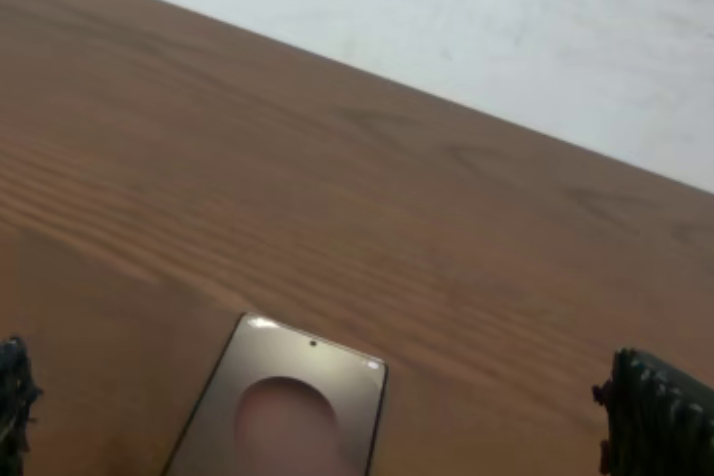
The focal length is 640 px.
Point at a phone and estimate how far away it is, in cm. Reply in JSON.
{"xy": [274, 449], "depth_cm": 26.4}
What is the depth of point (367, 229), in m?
0.41
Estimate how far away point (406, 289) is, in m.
0.37
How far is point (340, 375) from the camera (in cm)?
30.1
